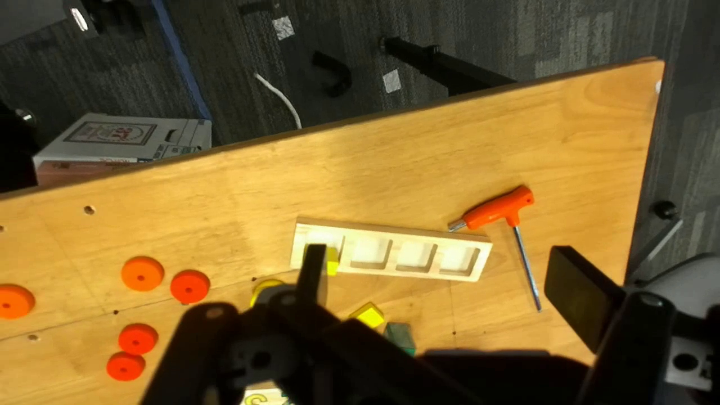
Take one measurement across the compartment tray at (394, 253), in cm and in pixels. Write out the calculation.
True size: about 21.5 cm
Edges: (293, 242), (487, 262)
Apparent size = sqrt((487 - 293)^2 + (262 - 242)^2) = 195 px
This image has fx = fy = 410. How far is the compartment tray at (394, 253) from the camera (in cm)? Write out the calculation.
Distance from the camera = focal length * true size / apparent size = 410 * 21.5 / 195 = 45.2 cm
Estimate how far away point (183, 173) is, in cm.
37.5
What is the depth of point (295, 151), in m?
0.38
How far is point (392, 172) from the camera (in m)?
0.41
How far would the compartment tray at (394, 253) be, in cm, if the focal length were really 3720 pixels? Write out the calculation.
Distance from the camera = focal length * true size / apparent size = 3720 * 21.5 / 195 = 410.2 cm
